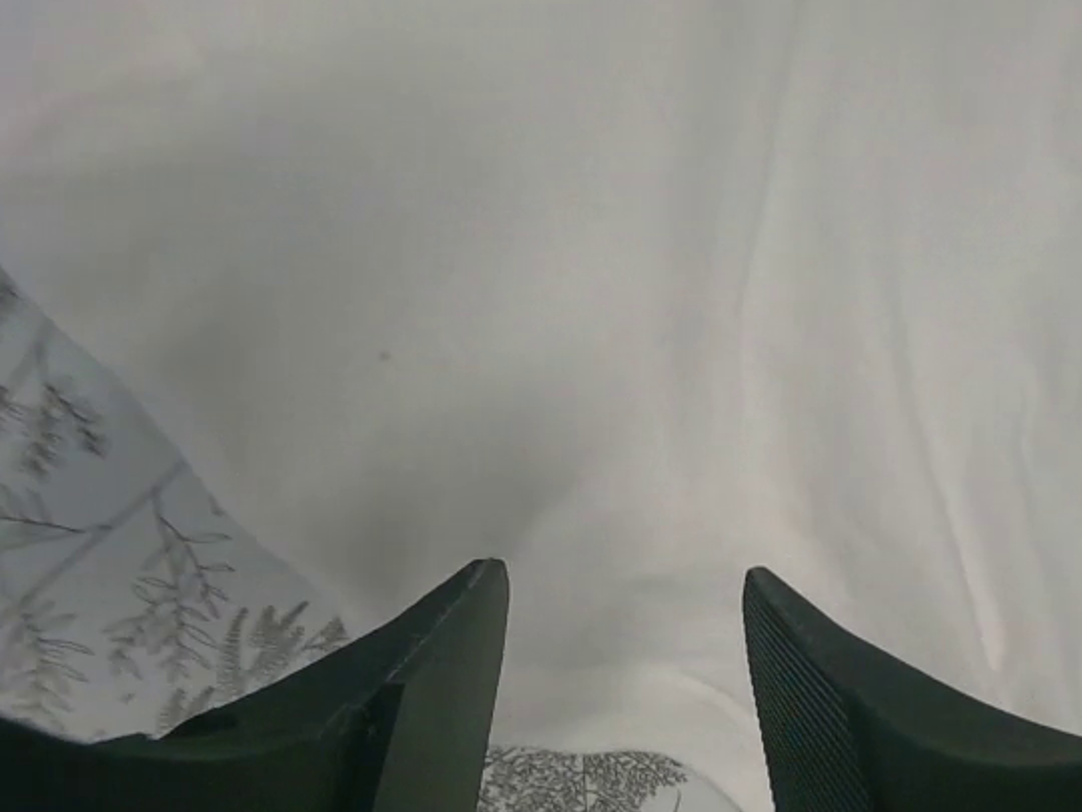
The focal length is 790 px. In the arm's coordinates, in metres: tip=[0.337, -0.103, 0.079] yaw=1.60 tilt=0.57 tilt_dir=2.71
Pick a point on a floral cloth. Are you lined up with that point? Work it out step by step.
Floral cloth: at (145, 612)
Where the gripper would land: (559, 474)
Offset right in the picture ≈ -0.102 m
Offset up in the picture ≈ -0.025 m
Picture right, in the arm's axes = (cos(yaw), sin(yaw)) = (cos(1.60), sin(1.60)) = (-0.029, 1.000)
Picture up, in the arm's axes = (-sin(yaw), cos(yaw)) = (-1.000, -0.029)
Move = offset right · picture right + offset up · picture up = -0.102 · (-0.029, 1.000) + (-0.025) · (-1.000, -0.029) = (0.028, -0.101) m
Target = tip + move = (0.337, -0.103) + (0.028, -0.101) = (0.365, -0.204) m
Distance to move = √(0.028² + (-0.101)²) = 0.105 m
Lined up (within 0.02 m)? 0.105 ≥ 0.02, so no
